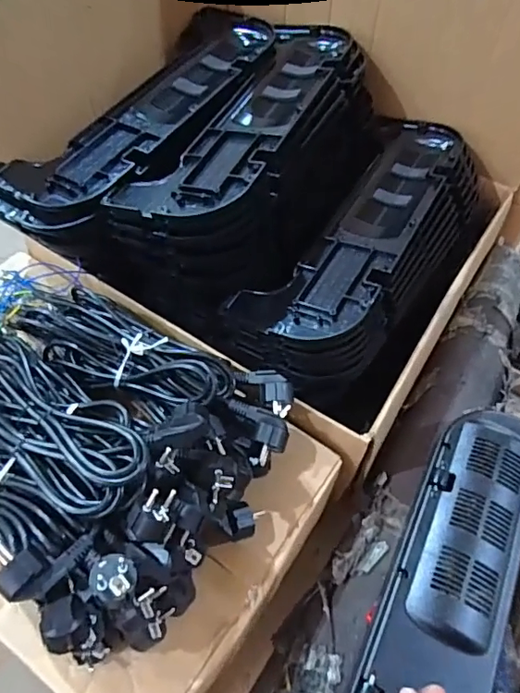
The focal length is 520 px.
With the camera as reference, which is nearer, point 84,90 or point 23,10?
point 23,10

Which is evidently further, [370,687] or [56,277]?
[56,277]

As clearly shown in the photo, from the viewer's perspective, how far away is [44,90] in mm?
712

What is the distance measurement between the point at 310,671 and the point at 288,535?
139mm

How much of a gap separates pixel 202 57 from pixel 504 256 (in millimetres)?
582

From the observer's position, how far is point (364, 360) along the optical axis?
65.2cm

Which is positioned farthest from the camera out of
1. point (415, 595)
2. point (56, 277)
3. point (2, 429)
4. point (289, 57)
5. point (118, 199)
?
point (289, 57)

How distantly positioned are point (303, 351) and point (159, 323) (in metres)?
0.19

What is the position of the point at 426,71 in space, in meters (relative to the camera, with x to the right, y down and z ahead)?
(0.261, -0.433, 0.816)

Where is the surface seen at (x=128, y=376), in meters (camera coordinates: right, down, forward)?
(-0.145, 0.033, 0.572)

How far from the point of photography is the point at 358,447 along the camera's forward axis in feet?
1.88

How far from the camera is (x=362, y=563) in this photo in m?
0.59

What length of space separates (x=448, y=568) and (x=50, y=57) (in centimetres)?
80.3

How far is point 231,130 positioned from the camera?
674mm

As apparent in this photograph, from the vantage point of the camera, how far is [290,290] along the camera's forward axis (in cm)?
66.8

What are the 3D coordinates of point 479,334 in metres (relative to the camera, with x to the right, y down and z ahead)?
(0.331, -0.019, 0.781)

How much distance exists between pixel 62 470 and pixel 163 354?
0.16 m

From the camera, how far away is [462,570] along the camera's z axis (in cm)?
53.1

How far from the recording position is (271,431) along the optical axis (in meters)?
0.52

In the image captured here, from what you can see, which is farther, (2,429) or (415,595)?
(415,595)

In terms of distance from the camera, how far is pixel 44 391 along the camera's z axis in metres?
0.56

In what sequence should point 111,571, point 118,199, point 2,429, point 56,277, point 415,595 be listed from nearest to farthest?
1. point 111,571
2. point 2,429
3. point 415,595
4. point 118,199
5. point 56,277

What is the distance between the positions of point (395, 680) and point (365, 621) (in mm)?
67
